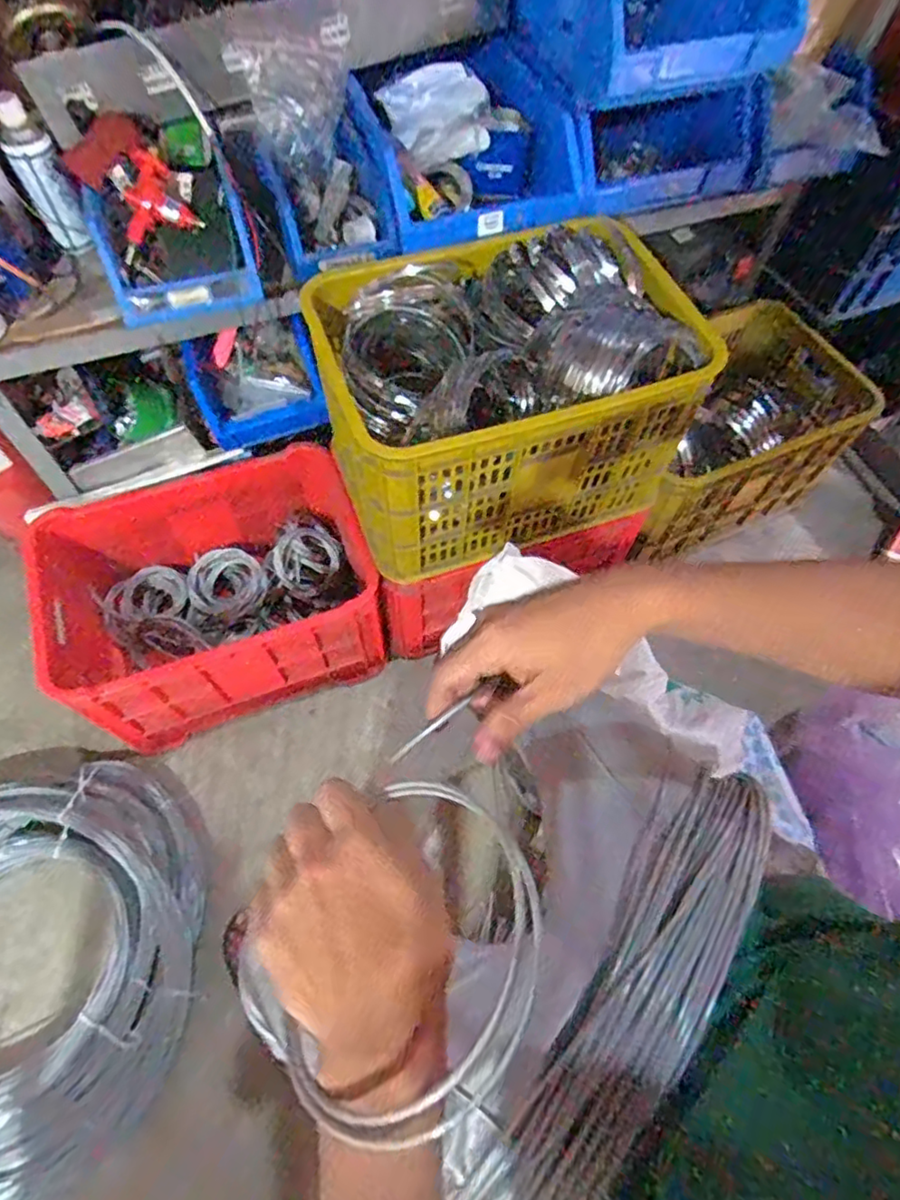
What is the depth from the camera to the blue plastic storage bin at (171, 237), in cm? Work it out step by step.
Edges: (162, 126), (223, 311)
Real size across the line of sight: about 28.3 cm
Size in pixels = sqrt((223 - 162)^2 + (311 - 126)^2) = 195 px
Focal length: about 620 px
Distance = focal length * real size / size in pixels = 620 * 28.3 / 195 = 90.0 cm
